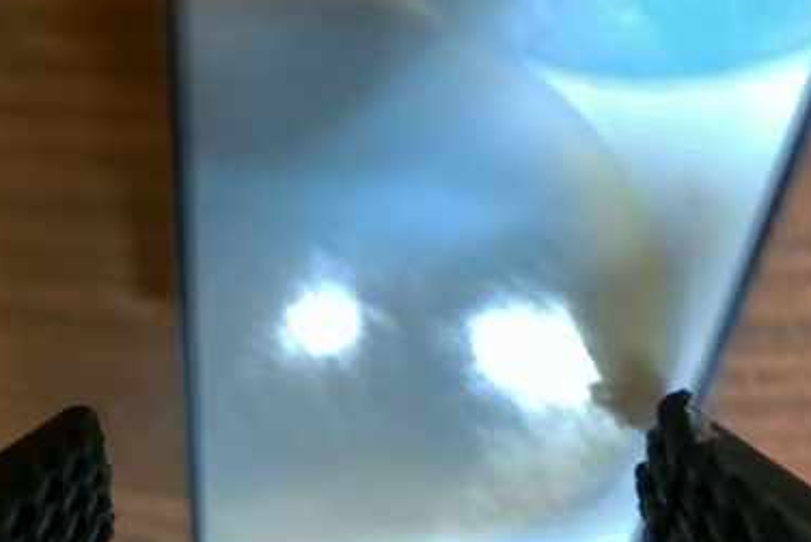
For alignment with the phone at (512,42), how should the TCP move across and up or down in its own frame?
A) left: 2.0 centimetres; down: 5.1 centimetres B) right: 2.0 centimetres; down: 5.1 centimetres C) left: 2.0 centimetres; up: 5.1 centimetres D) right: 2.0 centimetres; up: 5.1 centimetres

D

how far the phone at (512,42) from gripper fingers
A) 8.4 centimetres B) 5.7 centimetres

B

